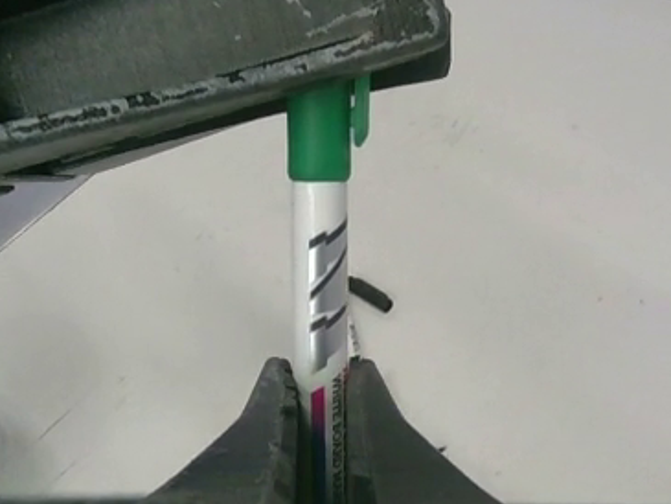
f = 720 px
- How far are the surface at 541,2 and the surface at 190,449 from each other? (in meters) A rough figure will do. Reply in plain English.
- approx 0.53 m
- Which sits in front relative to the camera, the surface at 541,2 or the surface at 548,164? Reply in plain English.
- The surface at 548,164 sits closer.
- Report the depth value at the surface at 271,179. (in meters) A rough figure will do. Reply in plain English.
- Depth: 0.65 m.
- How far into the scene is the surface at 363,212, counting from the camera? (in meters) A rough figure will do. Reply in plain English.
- 0.60 m.
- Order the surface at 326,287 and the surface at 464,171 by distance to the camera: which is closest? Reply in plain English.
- That's the surface at 326,287.
